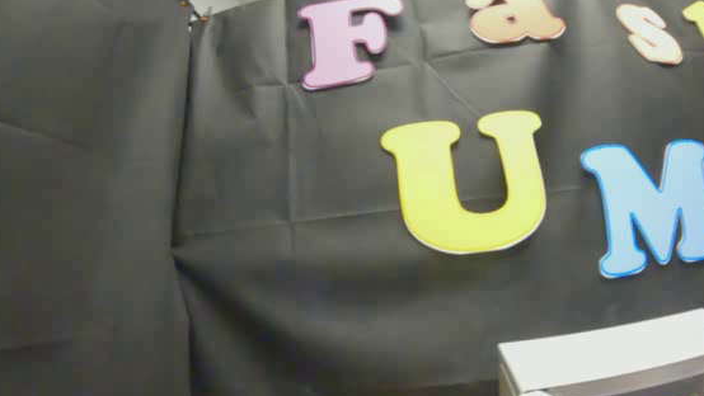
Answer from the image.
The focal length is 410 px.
### Is point [596, 380] less than 20 centimetres out from the lens?
no

### Is point [374, 66] less than 200 centimetres out from the lens?
yes

### Is point [235, 27] less than 81 centimetres out from the lens?
no

